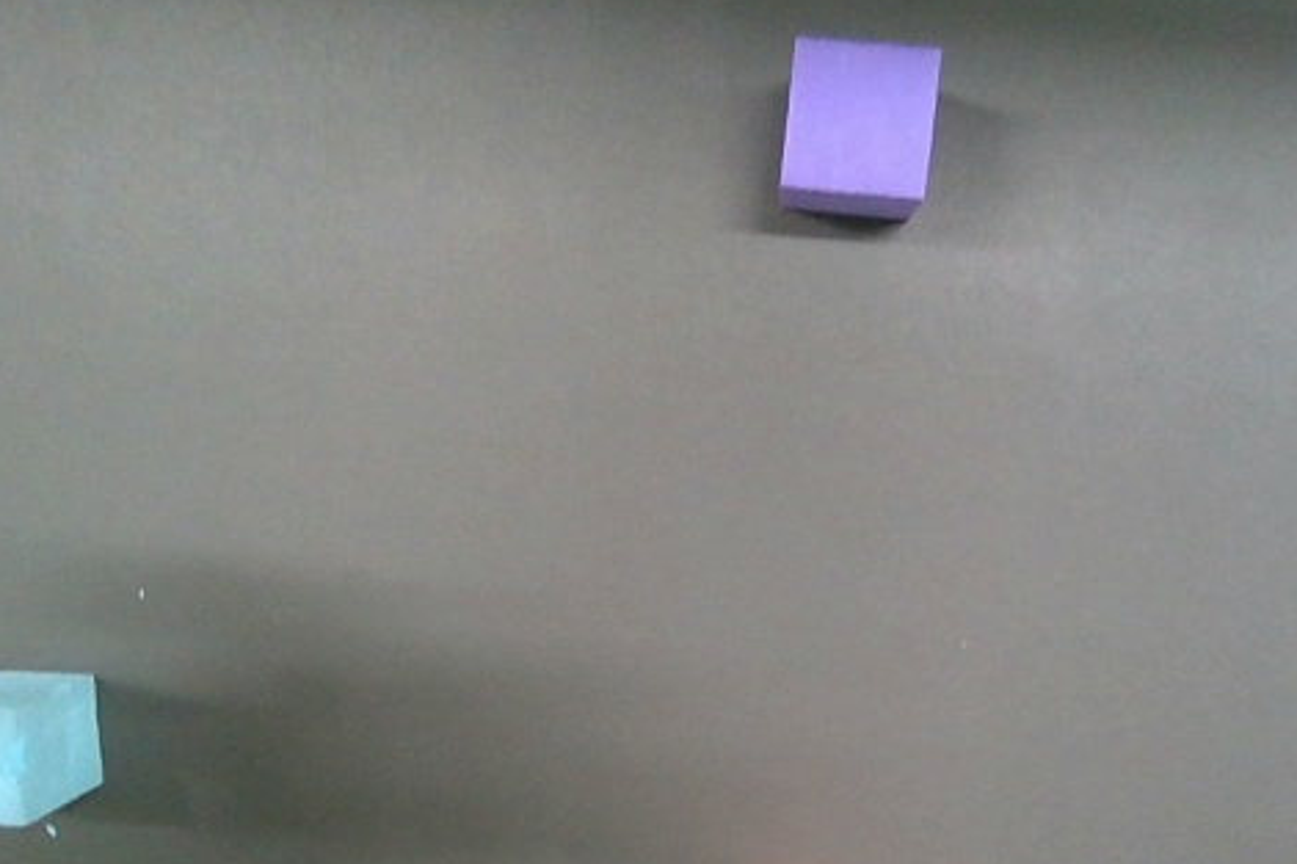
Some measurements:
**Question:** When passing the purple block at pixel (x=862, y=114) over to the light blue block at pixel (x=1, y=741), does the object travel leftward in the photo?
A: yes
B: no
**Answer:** A

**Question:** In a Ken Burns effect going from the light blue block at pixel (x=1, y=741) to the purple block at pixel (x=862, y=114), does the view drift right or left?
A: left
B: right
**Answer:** B

